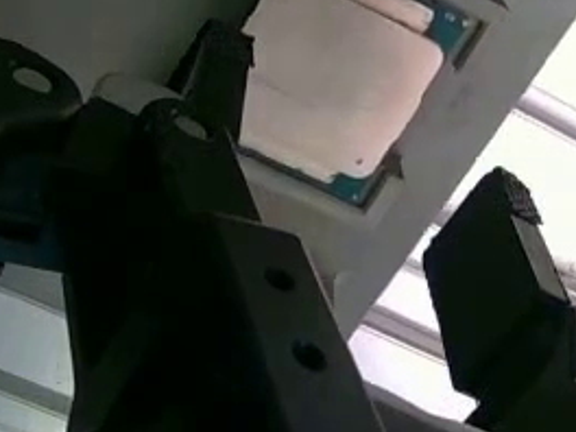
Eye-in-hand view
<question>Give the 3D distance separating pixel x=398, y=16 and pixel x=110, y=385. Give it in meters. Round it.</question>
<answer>~0.12 m</answer>
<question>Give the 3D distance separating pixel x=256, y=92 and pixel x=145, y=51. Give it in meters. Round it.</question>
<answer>~0.03 m</answer>
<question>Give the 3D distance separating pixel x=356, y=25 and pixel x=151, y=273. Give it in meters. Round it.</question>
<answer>~0.10 m</answer>
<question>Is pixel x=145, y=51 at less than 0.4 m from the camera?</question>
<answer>yep</answer>
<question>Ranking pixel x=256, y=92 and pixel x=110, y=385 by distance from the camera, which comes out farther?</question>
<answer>pixel x=256, y=92</answer>
